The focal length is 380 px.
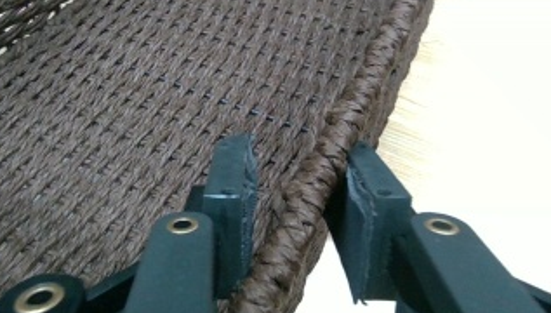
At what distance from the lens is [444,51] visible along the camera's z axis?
0.28 meters

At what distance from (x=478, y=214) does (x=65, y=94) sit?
0.26m

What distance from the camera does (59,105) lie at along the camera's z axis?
22.9 centimetres

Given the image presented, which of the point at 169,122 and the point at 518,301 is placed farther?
the point at 169,122

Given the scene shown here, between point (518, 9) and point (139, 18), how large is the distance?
298 mm

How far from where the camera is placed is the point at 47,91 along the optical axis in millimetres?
235

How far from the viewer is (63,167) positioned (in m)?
0.20

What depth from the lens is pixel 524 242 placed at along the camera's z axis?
0.20 metres

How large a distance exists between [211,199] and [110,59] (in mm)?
212

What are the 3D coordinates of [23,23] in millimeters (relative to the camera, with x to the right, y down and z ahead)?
(-177, -93, 252)

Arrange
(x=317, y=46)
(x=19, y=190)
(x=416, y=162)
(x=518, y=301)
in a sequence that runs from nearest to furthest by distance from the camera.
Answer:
(x=518, y=301) → (x=19, y=190) → (x=416, y=162) → (x=317, y=46)

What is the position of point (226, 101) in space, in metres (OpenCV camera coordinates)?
(-0.030, -0.034, 0.229)

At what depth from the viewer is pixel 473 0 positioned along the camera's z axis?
1.022 feet

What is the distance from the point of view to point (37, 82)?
9.36 inches

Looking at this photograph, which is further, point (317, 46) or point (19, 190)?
point (317, 46)

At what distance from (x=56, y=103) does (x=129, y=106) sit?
4.8cm

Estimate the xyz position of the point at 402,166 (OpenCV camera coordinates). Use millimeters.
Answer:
(74, 5, 227)

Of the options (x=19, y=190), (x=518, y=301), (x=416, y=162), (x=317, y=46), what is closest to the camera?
(x=518, y=301)

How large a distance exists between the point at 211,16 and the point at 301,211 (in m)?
0.23

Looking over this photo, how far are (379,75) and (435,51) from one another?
191 mm

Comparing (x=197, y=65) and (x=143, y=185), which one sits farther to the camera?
(x=197, y=65)

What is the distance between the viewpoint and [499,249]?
0.20 meters

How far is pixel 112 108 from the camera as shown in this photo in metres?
0.23
